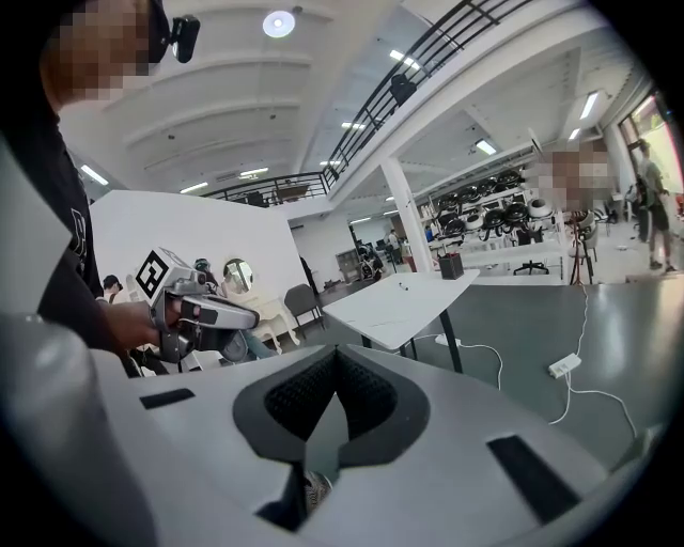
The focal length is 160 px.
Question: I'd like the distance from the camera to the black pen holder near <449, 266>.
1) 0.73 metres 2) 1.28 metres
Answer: 1)

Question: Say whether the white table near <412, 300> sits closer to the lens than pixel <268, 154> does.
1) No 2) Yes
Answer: 2)

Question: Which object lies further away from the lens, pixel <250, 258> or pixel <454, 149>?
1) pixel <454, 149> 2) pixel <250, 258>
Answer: 1)

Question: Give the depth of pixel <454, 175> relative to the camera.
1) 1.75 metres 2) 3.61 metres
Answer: 1)

